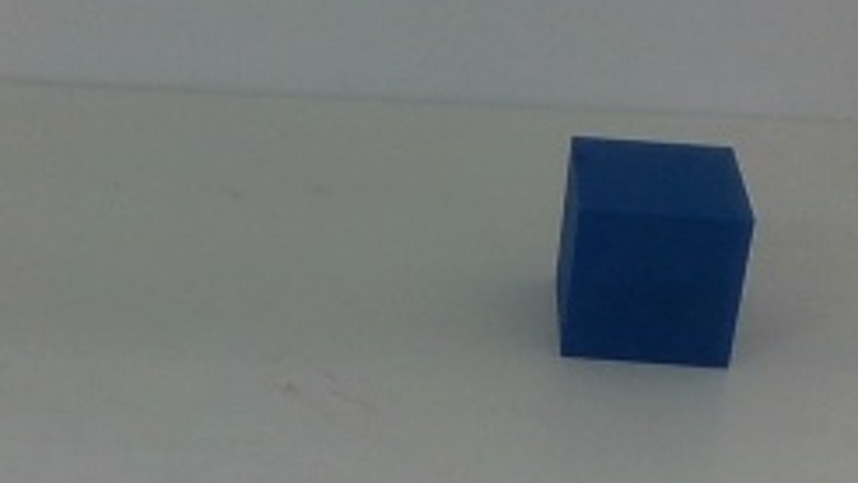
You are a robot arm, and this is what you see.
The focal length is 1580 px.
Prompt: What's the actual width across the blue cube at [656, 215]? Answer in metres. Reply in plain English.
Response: Edge to edge, the blue cube at [656, 215] spans 0.052 metres.

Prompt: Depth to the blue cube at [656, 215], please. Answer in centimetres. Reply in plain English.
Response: Along the camera's viewing axis, the blue cube at [656, 215] is 44.5 centimetres out.

